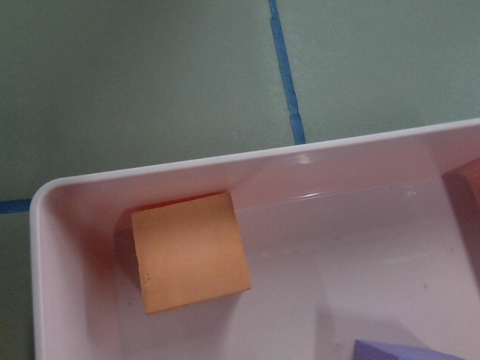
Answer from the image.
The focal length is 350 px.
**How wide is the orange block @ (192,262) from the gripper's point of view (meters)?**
0.061 meters.

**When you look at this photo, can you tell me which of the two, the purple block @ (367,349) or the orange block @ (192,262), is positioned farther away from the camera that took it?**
The purple block.

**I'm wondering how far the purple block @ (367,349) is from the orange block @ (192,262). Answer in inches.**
5.4 inches.

